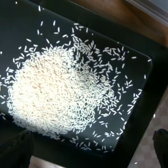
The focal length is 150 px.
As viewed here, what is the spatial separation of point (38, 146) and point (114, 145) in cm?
11.1

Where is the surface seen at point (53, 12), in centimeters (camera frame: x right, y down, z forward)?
(-4.0, -9.6, 20.7)

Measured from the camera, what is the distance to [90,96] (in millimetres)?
220

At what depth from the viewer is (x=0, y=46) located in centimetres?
21.3

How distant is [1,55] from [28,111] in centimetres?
8.7

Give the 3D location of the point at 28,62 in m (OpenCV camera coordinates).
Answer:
(-0.076, -0.030, 0.214)

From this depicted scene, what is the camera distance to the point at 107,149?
9.05 inches

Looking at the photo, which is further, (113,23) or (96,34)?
(96,34)

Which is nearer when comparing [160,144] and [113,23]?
[160,144]

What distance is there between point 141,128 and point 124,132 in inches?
1.30

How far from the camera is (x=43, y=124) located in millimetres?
224

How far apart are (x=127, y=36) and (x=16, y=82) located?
0.530 ft

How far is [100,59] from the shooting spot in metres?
0.21

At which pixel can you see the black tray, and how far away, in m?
[161,66], 0.199 m

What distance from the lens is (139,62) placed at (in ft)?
0.70

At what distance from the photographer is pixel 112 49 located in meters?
0.21

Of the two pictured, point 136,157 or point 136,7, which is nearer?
point 136,7

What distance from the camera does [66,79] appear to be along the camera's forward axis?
0.706ft
